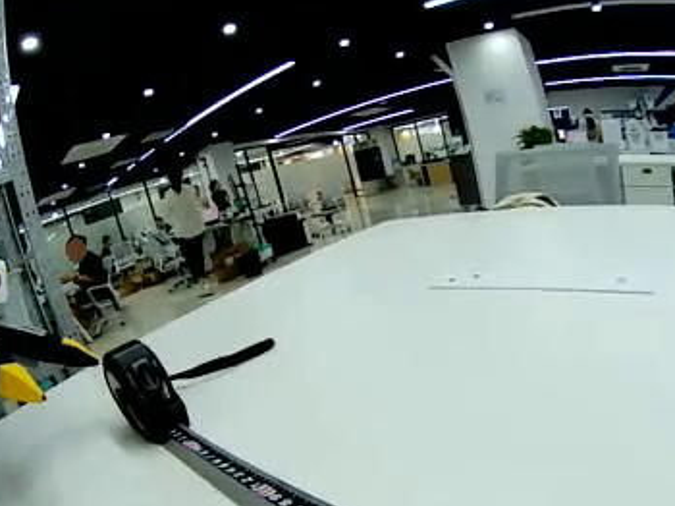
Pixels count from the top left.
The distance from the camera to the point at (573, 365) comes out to 0.28 metres.
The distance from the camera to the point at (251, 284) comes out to 0.85 metres.
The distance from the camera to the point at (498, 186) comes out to 1.27 metres.
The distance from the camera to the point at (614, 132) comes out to 4.14 metres.
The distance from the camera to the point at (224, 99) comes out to 5.28 metres.
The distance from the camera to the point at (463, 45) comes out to 4.98 metres.
